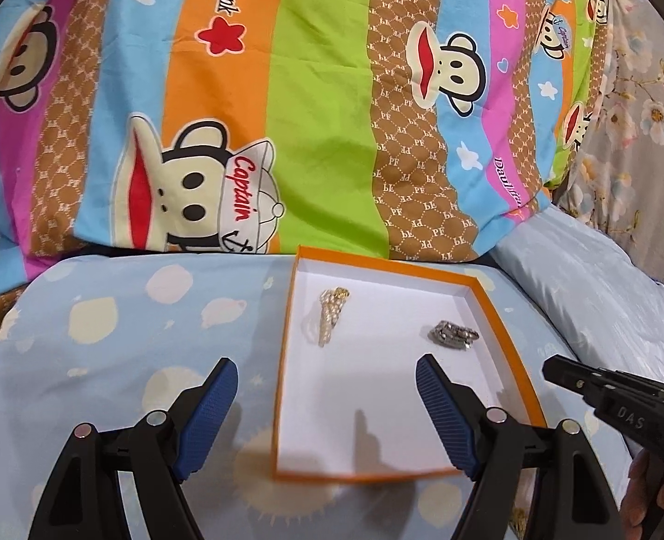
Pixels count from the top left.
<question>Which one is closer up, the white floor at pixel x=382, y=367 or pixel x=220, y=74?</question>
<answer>The white floor at pixel x=382, y=367 is closer to the camera.</answer>
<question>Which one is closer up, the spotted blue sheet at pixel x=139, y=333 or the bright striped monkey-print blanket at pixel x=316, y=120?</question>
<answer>The spotted blue sheet is closer to the camera.</answer>
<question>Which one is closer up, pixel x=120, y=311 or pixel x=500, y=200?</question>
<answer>Pixel x=120, y=311 is closer to the camera.</answer>
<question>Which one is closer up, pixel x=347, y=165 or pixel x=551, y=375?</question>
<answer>Pixel x=551, y=375 is closer to the camera.</answer>
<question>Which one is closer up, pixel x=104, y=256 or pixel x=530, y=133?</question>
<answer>Pixel x=104, y=256 is closer to the camera.</answer>
